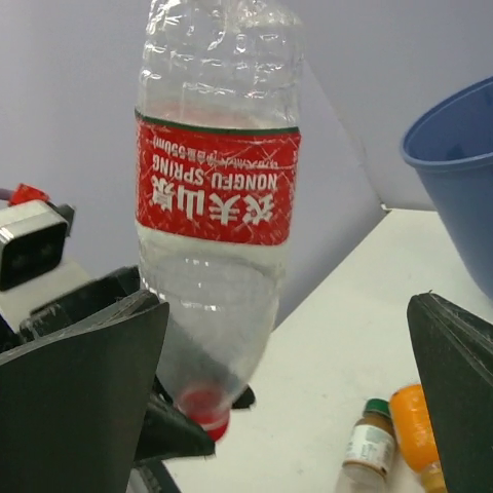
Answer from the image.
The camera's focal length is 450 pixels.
Splitting the photo down the middle, which half would be wrong to throw away if the orange bottle at pixel (x=411, y=418) is needed, right or left? Format: JSON
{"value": "right"}

Suppose the lens faces south horizontally: is the orange bottle at pixel (x=411, y=418) more to the west or east of the image centre? Format: JSON
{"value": "west"}

